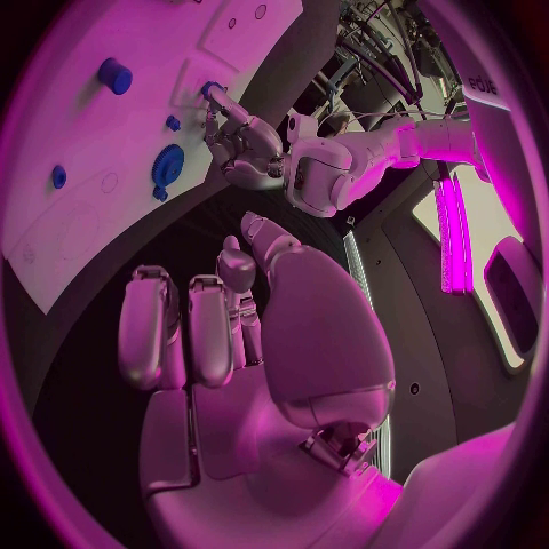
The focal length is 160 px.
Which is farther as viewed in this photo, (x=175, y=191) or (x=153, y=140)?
(x=175, y=191)

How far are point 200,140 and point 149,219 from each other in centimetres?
15.8

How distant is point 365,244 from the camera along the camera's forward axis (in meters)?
2.313

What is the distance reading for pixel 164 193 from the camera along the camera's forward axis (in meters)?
0.211

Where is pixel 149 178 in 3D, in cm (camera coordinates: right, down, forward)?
(-18.4, -11.7, 17.6)

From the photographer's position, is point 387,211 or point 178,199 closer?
point 178,199

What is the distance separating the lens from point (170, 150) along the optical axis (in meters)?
0.170

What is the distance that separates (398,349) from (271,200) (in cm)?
184.9

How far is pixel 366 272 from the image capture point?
2000mm

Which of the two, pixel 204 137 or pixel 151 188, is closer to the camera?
pixel 151 188

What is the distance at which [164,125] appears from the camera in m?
0.137

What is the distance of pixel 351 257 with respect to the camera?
97.26 inches

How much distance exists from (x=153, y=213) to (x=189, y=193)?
0.373 ft

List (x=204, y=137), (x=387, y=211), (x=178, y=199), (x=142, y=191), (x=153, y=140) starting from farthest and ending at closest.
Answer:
(x=387, y=211)
(x=178, y=199)
(x=204, y=137)
(x=142, y=191)
(x=153, y=140)

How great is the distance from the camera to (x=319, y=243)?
2.135 m

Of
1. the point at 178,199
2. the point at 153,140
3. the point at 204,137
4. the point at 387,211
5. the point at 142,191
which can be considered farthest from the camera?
the point at 387,211

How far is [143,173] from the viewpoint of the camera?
0.157 meters

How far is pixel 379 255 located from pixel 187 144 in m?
2.458

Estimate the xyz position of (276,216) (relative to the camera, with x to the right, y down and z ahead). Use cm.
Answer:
(6.5, -49.9, 162.4)

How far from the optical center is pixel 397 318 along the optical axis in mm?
1298

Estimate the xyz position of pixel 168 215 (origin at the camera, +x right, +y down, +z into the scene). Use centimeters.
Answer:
(-24.2, -11.3, 31.2)

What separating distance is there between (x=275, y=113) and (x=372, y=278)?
2057mm

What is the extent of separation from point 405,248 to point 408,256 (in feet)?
0.446
